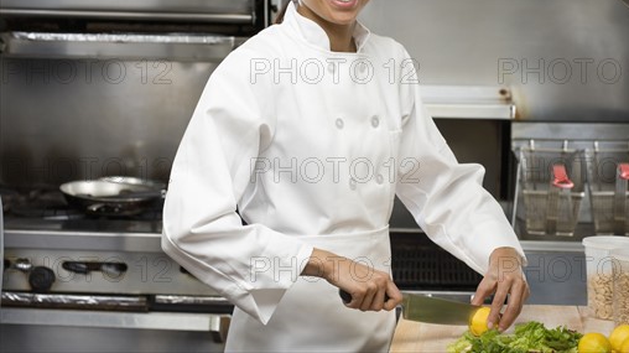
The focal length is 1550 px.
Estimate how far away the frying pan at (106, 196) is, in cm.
400.5
